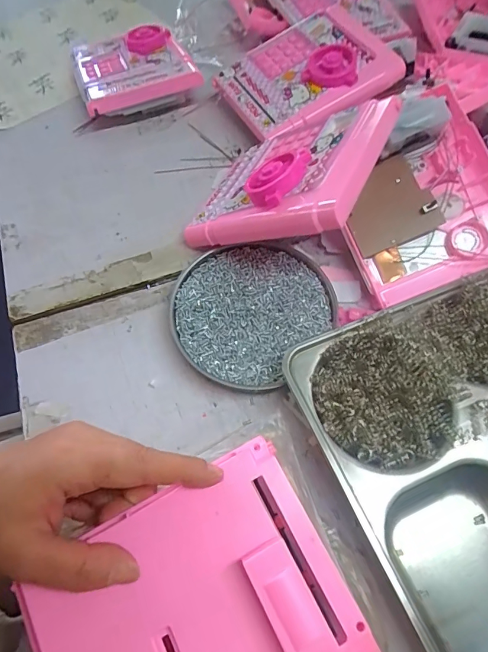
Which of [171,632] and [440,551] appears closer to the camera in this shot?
[171,632]

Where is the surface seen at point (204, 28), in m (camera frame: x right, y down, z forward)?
(-0.051, -0.386, 0.532)

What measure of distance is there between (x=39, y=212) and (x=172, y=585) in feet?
1.189

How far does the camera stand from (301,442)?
0.326 m

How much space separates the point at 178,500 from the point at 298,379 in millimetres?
117

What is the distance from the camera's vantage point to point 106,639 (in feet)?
0.722

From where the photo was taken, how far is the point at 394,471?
282mm

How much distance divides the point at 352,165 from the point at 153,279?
196 mm

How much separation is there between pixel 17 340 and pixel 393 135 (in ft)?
1.182

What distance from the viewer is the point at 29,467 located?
0.730ft

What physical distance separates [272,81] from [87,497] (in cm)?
42.7

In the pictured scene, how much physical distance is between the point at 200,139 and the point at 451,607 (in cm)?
46.0

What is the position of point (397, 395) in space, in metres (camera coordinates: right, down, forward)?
(0.106, 0.048, 0.299)

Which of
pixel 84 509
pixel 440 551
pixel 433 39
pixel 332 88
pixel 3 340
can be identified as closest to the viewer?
pixel 84 509

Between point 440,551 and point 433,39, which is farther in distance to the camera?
point 433,39

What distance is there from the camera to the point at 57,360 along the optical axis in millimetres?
354

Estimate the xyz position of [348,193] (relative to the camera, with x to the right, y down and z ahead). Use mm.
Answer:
(70, -89, 282)

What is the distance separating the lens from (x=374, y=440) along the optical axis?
29.0 cm

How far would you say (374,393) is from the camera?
30.0 cm

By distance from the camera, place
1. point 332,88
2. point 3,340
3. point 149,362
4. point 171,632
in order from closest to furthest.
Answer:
1. point 171,632
2. point 149,362
3. point 332,88
4. point 3,340

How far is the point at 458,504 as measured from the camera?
11.83 inches

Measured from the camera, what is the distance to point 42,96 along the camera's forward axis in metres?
0.505

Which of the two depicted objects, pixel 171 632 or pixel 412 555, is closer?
pixel 171 632
